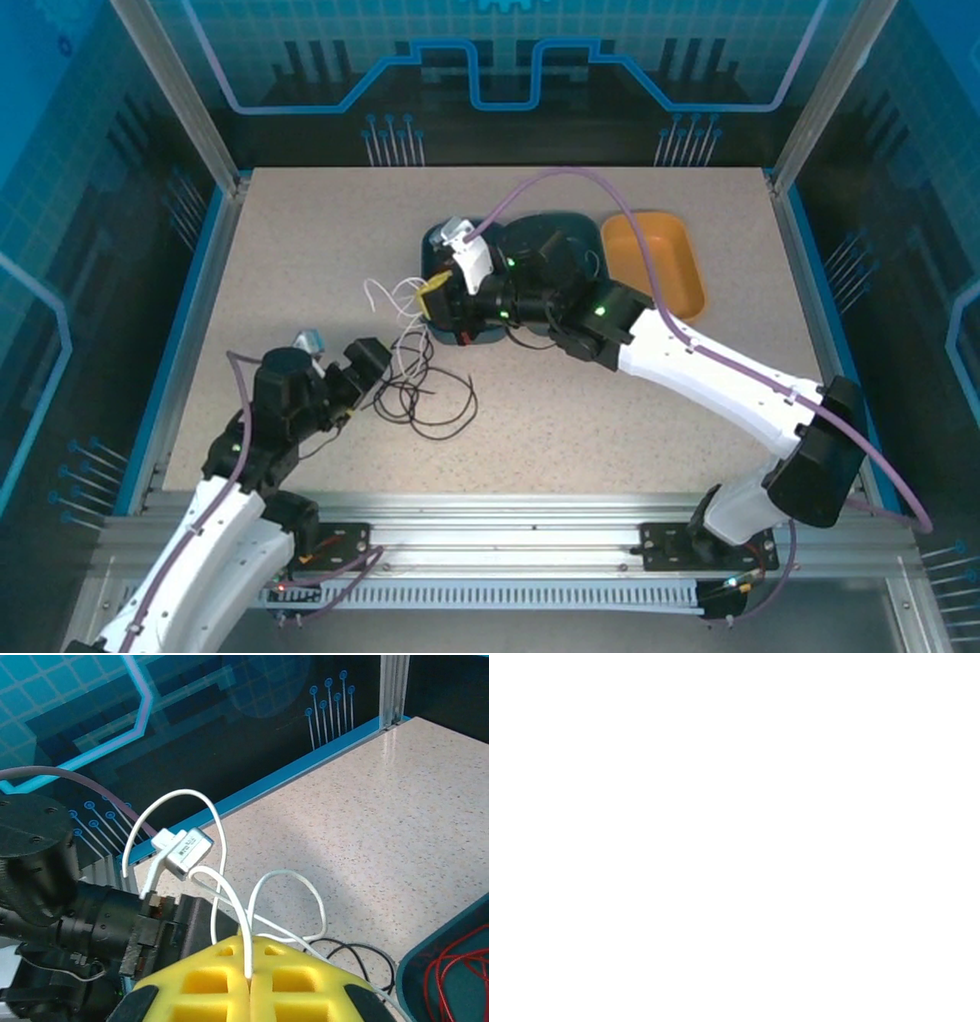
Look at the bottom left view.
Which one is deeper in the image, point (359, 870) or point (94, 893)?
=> point (359, 870)
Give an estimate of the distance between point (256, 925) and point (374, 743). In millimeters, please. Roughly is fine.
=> 469
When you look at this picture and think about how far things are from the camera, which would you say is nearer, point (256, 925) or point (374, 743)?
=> point (256, 925)
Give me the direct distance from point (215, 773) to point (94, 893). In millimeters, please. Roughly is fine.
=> 448
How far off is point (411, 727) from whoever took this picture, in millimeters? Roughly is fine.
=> 645
